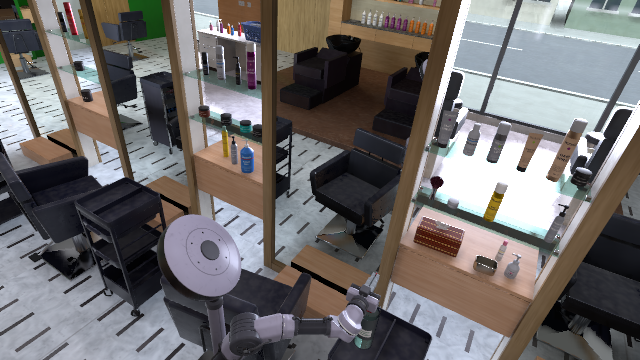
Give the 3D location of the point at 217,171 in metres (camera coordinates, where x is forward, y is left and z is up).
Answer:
(2.954, 0.829, 0.069)

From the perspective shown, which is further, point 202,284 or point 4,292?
point 4,292

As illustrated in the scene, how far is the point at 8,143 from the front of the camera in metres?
4.50

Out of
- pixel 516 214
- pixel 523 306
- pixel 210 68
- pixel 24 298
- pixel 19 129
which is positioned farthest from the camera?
pixel 210 68

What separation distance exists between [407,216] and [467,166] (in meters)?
2.85

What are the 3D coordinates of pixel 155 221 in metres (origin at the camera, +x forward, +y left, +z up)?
(3.303, 1.488, -0.375)

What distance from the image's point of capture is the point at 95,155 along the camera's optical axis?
4215 millimetres

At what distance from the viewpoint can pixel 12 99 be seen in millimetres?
5584

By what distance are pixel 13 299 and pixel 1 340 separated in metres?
0.35

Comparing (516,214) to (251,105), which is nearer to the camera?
(516,214)

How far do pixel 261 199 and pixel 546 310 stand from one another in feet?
6.40

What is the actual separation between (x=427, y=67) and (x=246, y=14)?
6.62 m

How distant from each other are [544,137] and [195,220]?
5.90 metres

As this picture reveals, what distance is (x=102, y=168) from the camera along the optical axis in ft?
13.79

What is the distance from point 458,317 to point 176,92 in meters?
2.77

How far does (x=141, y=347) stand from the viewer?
2452 mm

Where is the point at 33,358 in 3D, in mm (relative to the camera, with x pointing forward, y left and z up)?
(2338, 1834, -1142)

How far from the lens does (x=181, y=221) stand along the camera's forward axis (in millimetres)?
1092

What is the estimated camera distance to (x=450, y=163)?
4.72m

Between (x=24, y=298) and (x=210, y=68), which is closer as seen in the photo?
(x=24, y=298)

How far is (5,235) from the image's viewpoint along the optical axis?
321.3cm

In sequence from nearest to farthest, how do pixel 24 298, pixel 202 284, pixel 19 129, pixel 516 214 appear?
pixel 202 284
pixel 24 298
pixel 516 214
pixel 19 129

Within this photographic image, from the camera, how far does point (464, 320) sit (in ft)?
9.28
